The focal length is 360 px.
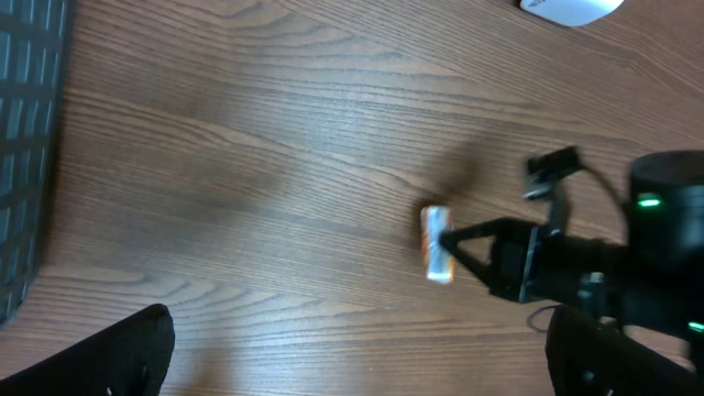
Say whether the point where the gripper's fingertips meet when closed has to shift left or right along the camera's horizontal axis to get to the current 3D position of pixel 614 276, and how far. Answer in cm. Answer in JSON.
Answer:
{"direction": "right", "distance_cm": 18.5}

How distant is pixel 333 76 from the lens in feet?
1.185

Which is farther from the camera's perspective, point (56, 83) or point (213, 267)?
point (213, 267)

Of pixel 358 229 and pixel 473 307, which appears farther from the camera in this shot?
pixel 473 307

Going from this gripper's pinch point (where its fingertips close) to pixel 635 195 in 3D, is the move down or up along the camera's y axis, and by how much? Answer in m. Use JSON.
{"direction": "up", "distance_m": 0.036}

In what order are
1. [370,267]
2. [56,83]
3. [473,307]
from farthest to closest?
[473,307]
[370,267]
[56,83]

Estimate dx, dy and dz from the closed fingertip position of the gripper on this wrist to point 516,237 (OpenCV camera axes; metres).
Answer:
(0.130, -0.003, 0.188)

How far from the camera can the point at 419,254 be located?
0.427m

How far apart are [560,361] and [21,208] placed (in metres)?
0.342

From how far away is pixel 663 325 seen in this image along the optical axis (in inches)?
9.06

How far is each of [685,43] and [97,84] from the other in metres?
0.684

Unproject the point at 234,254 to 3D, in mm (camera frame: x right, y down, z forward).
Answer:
(-124, 58, 372)

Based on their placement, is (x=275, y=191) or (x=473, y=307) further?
(x=473, y=307)

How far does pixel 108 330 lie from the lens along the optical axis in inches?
2.99

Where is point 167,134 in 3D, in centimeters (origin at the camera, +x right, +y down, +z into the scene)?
(-17.5, -6.1, 33.4)

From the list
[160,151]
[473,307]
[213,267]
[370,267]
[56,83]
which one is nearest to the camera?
[56,83]

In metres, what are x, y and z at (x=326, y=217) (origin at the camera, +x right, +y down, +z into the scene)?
(-0.030, 0.020, 0.389)

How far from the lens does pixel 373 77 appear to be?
0.371m

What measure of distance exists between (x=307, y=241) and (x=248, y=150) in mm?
115

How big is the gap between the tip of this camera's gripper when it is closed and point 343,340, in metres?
0.356

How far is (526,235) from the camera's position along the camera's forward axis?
27.9 cm

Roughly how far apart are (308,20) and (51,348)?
40.8cm

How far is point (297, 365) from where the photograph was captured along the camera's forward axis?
1.368ft

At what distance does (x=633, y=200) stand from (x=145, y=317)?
0.870 ft

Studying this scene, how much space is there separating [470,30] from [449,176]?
0.529 feet

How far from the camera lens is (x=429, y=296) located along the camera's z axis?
0.442 m

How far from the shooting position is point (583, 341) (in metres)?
0.078
